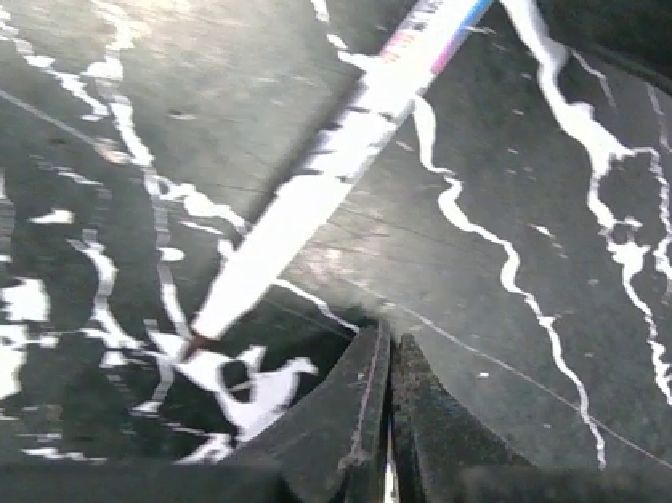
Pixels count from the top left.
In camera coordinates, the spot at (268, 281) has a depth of 140 millimetres.
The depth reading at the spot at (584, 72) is 157 millimetres.
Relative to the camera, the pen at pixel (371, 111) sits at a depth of 139 millimetres.
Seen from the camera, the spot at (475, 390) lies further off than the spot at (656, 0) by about 44 millimetres.
